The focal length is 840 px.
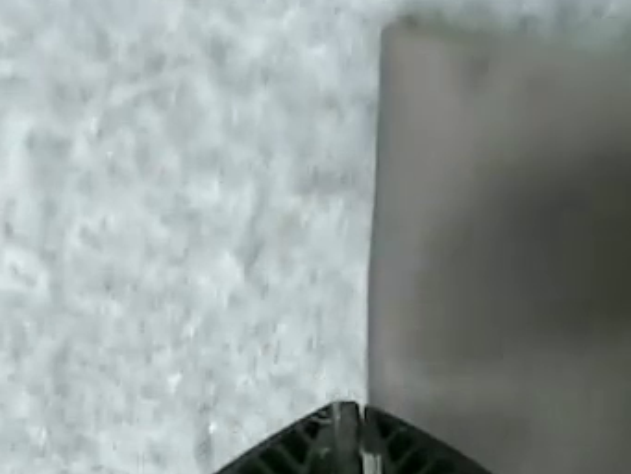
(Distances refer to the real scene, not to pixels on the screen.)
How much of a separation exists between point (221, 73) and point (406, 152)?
0.103ft

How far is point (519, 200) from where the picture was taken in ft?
0.443

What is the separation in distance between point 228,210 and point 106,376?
4.5cm

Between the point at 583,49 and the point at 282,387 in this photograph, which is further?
the point at 282,387

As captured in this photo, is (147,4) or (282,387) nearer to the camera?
(147,4)

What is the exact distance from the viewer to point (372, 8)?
0.127m

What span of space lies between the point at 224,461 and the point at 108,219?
0.186 feet

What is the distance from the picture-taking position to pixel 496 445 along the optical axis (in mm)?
143

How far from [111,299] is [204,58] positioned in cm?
4.9

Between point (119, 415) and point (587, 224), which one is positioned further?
point (119, 415)

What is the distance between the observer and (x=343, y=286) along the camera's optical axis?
0.489 feet

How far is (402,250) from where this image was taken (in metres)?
0.142

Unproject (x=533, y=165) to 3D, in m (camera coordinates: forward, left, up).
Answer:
(0.132, -0.035, 0.011)

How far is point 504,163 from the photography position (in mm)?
133

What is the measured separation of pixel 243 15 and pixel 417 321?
57 millimetres

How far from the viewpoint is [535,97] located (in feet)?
0.421

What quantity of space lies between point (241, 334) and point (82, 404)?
37 millimetres

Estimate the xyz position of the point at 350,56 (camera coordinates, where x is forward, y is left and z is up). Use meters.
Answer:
(0.130, -0.005, 0.027)

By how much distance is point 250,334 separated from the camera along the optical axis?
15.7 cm

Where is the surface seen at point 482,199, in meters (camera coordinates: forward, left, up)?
(0.136, -0.027, 0.006)

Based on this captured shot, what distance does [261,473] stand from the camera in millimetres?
112
